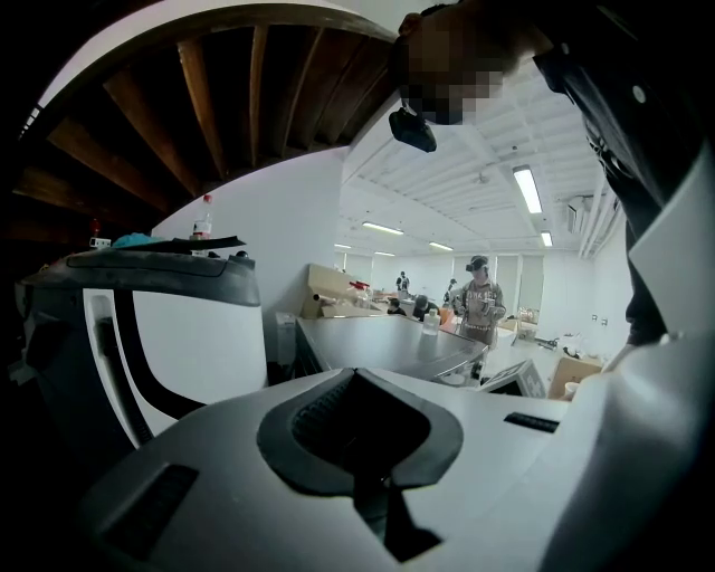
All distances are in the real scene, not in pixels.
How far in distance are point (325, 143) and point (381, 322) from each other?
1.796 meters

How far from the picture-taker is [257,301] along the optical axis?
0.377m

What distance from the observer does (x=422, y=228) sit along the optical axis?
4186 mm

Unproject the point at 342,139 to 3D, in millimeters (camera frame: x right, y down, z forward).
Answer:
(-112, -1601, 1477)

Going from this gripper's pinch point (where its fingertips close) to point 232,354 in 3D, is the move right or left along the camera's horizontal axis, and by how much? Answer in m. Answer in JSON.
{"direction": "left", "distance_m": 0.252}

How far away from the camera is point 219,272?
0.291m

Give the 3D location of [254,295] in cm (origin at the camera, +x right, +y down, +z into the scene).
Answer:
(-23.3, 2.2, 36.4)

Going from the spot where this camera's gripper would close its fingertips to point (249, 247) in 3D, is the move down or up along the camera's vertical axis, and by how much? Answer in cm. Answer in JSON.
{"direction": "up", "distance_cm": 39.3}

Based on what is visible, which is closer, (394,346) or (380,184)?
(394,346)

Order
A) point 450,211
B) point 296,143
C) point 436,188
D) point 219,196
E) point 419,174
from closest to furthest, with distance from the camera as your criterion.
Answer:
1. point 219,196
2. point 296,143
3. point 419,174
4. point 436,188
5. point 450,211

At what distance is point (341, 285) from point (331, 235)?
541 mm

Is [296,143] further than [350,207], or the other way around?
[350,207]

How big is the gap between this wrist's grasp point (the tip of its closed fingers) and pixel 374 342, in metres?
0.429

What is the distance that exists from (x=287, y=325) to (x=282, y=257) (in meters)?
0.679

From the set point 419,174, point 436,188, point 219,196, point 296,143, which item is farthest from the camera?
point 436,188

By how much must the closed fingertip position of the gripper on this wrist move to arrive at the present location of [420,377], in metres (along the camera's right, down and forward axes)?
(0.137, 0.141, 0.209)

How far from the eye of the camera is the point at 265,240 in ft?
4.512

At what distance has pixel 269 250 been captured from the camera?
4.631 feet

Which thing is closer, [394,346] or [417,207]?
[394,346]

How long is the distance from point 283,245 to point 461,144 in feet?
7.155

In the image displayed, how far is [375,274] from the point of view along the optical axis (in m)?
6.092

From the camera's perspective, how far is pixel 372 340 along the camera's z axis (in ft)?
1.742

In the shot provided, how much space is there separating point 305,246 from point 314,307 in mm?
776

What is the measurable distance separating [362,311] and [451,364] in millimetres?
749

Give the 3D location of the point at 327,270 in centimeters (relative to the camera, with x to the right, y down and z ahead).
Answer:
(-25.3, -15.7, 169.1)

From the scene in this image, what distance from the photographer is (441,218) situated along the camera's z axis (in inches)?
132.37

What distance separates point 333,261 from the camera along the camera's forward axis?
176.6 centimetres
